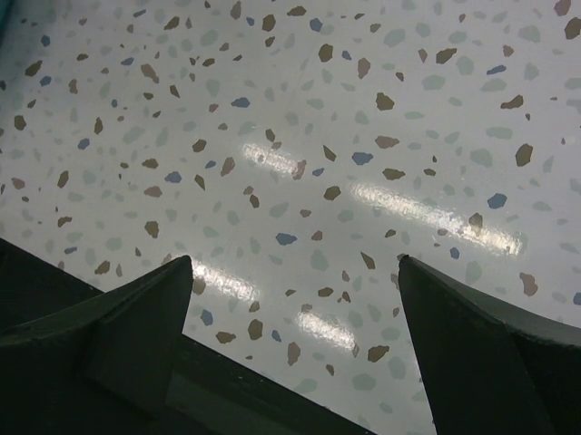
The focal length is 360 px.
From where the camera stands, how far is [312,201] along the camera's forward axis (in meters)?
0.332

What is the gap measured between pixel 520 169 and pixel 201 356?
0.330m

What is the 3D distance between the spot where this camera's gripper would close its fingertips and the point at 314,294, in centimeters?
18.0

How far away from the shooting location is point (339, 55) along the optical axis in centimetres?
34.3

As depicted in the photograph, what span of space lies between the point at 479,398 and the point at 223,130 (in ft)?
1.075

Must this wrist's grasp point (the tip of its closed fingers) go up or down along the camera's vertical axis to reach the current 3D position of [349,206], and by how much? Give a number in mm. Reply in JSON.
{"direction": "up", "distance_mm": 33}

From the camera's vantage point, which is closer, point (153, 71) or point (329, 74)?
point (329, 74)

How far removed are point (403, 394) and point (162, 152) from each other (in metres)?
0.325

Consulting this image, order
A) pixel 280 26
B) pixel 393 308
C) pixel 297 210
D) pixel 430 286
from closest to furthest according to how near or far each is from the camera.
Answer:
pixel 430 286 → pixel 393 308 → pixel 297 210 → pixel 280 26

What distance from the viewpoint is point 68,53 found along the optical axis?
1.346 feet

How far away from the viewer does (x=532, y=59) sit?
1.007ft

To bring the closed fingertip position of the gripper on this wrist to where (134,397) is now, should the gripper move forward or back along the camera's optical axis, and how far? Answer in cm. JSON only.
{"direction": "back", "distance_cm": 5.2}

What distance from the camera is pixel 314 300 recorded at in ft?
1.056

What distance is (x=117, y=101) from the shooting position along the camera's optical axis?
389 millimetres

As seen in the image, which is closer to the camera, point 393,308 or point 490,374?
point 490,374

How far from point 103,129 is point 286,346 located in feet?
0.996

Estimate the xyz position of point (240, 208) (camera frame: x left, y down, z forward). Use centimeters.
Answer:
(5.6, -1.4, 34.6)

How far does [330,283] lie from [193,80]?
0.252 meters

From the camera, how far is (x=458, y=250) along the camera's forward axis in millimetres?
302

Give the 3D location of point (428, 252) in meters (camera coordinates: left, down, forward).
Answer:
(-0.113, 0.025, 0.307)

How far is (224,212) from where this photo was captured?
349mm

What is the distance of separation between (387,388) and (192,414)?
18.0 cm

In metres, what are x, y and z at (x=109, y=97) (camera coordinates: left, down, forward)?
(0.209, -0.139, 0.392)

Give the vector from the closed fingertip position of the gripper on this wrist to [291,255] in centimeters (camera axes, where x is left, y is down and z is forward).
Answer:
(0.4, 1.2, 18.1)

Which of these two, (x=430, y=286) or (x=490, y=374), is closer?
(x=490, y=374)

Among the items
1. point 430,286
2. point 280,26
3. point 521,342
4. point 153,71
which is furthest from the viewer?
point 153,71

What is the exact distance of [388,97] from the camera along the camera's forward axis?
0.329 metres
